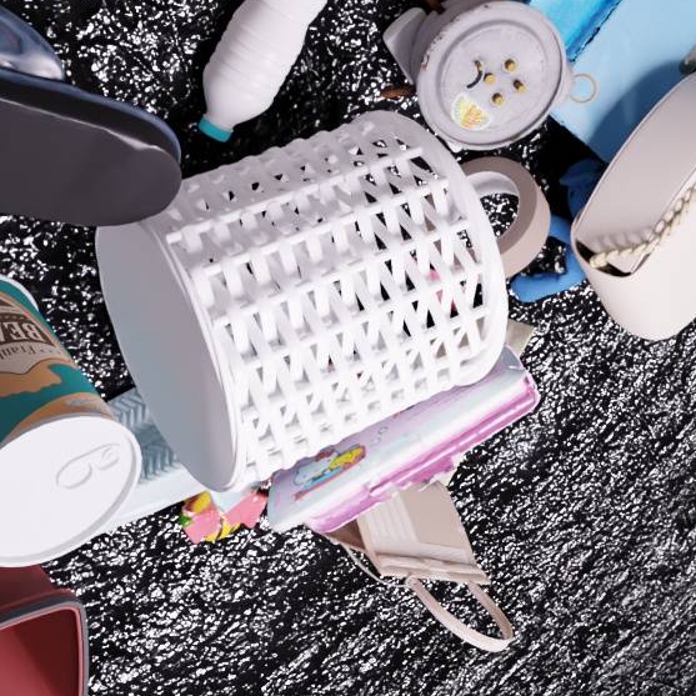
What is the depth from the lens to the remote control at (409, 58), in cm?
81.2
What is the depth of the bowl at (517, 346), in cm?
95.4
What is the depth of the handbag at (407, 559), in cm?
98.8
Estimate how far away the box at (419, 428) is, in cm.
80.8
